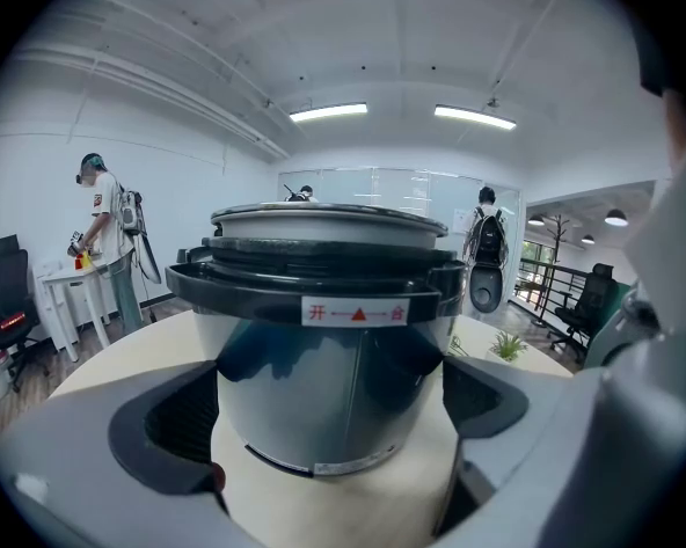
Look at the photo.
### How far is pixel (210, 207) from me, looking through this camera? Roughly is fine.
253 centimeters, roughly.

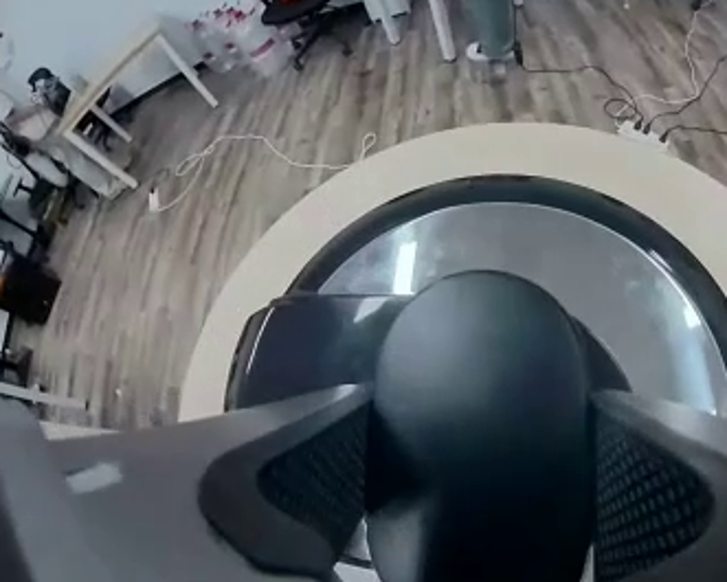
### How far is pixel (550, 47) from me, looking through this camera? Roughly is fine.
136 centimeters, roughly.

